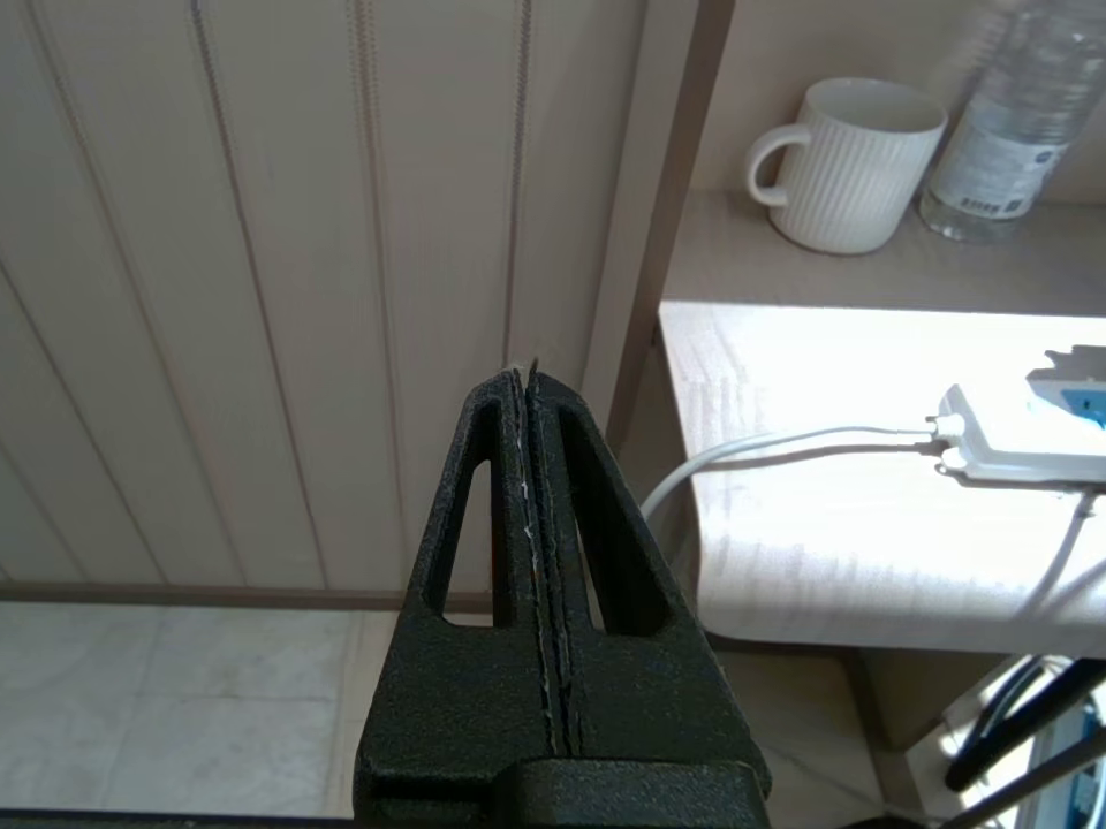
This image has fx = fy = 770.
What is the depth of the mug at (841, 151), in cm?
56.6
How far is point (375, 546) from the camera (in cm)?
116.6
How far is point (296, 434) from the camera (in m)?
0.98
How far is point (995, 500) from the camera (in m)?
0.43
